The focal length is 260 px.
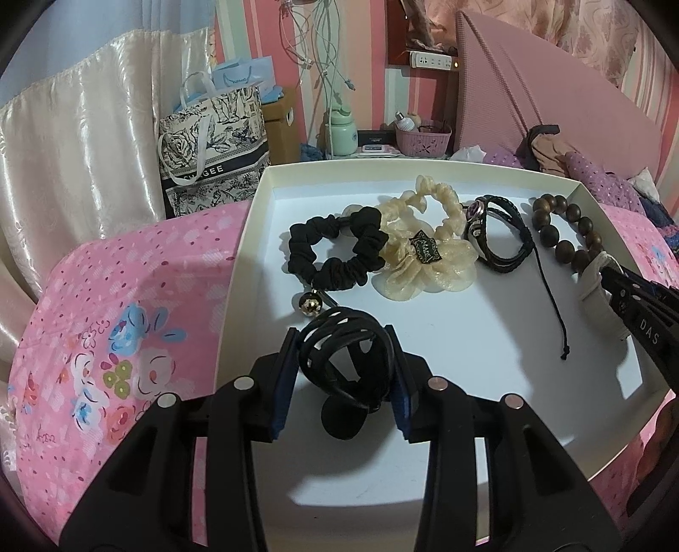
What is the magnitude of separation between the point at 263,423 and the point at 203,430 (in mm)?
21

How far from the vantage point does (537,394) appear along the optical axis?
0.353 ft

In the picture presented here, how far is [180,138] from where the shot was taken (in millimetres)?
408

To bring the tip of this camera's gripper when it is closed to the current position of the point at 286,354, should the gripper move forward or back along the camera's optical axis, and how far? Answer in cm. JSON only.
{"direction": "back", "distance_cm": 3.8}

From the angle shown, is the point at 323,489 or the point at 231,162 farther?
the point at 231,162

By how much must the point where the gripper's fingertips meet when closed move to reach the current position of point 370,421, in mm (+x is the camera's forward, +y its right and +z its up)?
(-18, 15, -39)

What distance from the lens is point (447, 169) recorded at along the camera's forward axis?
18.8 cm

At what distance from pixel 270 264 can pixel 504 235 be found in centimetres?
17.9

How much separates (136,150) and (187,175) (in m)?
0.18

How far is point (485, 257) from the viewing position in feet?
0.52

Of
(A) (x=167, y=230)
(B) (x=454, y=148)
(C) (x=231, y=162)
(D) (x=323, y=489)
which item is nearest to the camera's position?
(D) (x=323, y=489)

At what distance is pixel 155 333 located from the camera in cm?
13.6

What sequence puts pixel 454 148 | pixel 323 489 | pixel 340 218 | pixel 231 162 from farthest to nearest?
1. pixel 454 148
2. pixel 231 162
3. pixel 340 218
4. pixel 323 489

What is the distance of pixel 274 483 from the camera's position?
9.4 cm

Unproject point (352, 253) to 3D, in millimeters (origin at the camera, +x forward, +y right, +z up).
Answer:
(170, 9, 12)

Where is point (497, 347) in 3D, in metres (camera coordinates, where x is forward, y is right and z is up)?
(0.129, 0.093, -0.045)

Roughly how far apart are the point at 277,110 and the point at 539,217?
0.61 metres

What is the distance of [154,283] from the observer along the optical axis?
15.2cm

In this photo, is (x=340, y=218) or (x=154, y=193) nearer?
(x=340, y=218)

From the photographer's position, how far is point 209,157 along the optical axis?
454 mm

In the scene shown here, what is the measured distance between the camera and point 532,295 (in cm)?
14.6

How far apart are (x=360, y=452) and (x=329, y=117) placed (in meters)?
0.87

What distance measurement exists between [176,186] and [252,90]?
275mm

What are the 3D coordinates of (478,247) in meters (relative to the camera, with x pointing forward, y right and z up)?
(0.164, 0.097, 0.017)

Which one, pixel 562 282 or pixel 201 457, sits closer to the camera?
pixel 201 457

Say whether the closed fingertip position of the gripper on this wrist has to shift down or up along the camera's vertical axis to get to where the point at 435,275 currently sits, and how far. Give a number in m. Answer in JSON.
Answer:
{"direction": "up", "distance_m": 0.032}

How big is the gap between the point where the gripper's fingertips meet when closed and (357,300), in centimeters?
3.0
